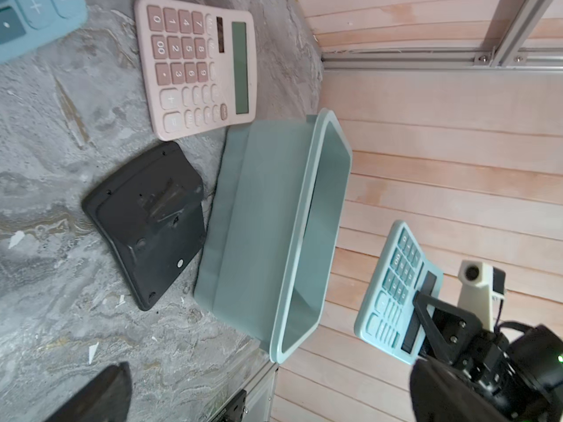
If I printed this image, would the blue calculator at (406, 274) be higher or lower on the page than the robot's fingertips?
higher
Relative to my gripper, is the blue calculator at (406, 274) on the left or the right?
right
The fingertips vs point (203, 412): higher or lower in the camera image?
higher
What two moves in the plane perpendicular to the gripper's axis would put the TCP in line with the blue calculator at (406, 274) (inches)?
6.1 in to the right; 5.1 in down
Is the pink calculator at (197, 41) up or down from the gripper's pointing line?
up
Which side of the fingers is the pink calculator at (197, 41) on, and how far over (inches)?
2.9 in to the left
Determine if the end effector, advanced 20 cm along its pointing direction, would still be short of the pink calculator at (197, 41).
yes
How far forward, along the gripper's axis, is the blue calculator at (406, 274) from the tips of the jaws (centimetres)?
20.4 cm
